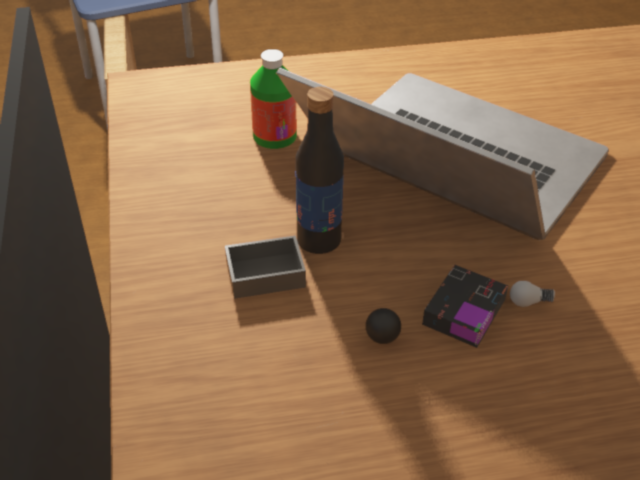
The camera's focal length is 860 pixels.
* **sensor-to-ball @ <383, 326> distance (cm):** 100.1
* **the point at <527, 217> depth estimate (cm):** 110.2
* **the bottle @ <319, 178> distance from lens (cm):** 105.1
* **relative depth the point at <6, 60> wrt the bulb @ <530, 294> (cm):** 215.1
